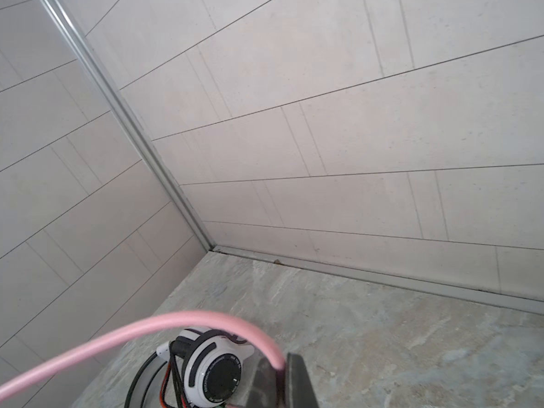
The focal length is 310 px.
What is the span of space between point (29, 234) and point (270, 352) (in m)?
0.78

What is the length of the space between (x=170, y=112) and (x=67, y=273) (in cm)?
41.5

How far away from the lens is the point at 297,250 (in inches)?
28.67

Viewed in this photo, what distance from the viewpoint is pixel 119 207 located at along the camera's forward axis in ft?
2.62

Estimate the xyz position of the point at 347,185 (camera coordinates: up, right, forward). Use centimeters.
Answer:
(2.9, 12.9, 52.4)

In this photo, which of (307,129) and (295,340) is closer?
(307,129)

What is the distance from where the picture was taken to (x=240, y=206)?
76.1 centimetres

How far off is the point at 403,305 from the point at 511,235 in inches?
7.20

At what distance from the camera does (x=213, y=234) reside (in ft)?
3.09

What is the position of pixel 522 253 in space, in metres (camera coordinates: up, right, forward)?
(-0.062, 0.340, 0.411)

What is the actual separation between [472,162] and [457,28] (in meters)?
0.15

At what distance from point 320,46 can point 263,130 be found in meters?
0.19

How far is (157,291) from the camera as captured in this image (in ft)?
2.85

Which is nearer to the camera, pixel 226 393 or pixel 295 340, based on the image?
pixel 226 393

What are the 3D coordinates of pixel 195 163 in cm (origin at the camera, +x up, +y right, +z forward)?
(9.2, -18.7, 76.0)

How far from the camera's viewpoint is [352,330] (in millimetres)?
508

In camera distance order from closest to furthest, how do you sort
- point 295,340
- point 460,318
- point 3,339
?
point 460,318
point 295,340
point 3,339

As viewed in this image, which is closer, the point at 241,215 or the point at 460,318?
the point at 460,318

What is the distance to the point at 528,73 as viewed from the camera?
297 mm

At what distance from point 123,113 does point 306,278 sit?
0.59 meters

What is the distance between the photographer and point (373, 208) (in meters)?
0.52

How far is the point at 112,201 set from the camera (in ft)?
2.58

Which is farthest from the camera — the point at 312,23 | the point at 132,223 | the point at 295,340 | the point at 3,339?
the point at 132,223
